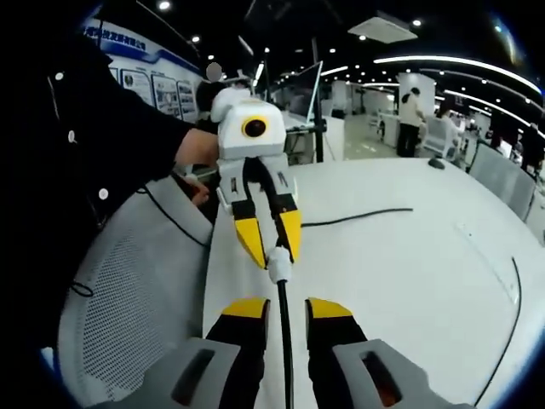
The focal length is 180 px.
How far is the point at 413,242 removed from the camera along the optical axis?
0.931 ft

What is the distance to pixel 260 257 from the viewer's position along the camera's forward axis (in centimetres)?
15.6

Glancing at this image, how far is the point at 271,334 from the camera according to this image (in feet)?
0.62

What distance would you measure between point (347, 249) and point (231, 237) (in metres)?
0.23

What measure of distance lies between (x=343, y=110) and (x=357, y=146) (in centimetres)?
228.6

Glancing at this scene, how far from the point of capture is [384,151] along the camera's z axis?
3.17 m

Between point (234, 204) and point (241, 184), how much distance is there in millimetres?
24

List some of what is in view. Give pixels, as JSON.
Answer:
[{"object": "cable", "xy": [286, 341]}]

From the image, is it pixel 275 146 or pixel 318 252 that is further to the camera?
pixel 318 252

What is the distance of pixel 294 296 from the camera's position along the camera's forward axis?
236mm

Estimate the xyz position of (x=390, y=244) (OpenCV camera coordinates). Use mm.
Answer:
(210, 64, 291)

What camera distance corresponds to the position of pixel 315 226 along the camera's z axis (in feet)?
1.19

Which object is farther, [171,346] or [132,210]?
[132,210]

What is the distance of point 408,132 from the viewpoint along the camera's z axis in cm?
256.6

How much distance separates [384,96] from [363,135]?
1724mm

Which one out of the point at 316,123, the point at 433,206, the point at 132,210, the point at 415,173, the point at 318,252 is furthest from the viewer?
the point at 316,123

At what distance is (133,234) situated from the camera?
19.2 centimetres

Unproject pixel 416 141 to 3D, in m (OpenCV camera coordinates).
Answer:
(2.655, -1.341, 2.537)
